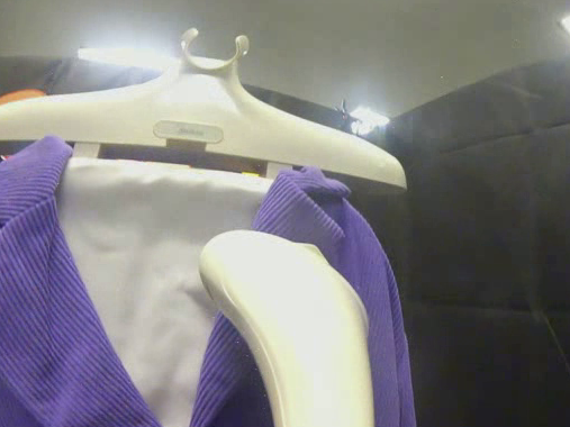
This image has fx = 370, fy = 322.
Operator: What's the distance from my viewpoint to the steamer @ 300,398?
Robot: 10.5 cm
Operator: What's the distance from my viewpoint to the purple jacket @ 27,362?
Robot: 13.8 cm
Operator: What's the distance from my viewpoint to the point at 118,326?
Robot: 19.1 cm
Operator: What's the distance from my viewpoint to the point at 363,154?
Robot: 33.0 cm
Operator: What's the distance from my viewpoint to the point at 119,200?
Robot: 21.7 cm
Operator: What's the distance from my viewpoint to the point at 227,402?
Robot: 17.7 cm
